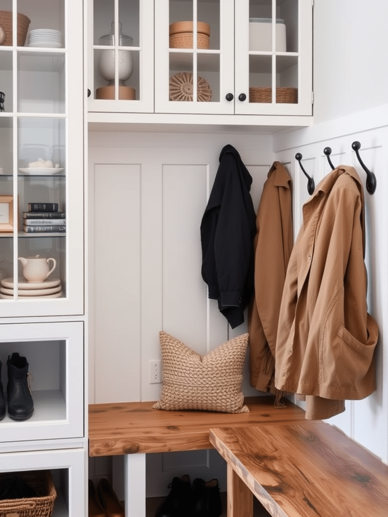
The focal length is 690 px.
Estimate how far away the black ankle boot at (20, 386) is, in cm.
273.2
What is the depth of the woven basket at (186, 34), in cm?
284.2
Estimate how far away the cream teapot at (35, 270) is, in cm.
268.6
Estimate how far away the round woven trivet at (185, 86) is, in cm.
287.1
